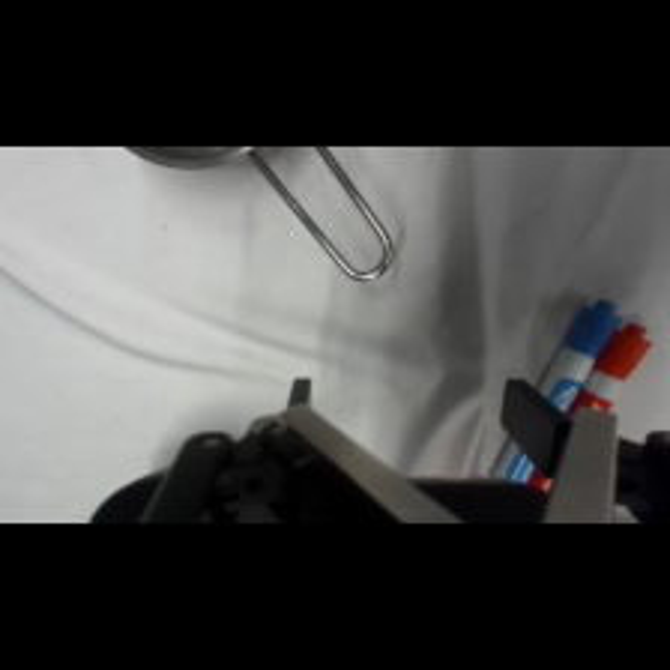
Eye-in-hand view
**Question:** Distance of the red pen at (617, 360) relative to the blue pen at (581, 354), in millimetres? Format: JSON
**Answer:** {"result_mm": 18}

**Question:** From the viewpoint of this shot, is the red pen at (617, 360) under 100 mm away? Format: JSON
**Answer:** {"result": false}

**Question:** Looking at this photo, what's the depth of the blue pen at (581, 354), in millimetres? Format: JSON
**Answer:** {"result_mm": 195}

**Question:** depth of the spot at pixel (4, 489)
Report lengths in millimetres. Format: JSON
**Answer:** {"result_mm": 302}

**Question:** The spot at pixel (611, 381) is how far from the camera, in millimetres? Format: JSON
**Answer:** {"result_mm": 195}

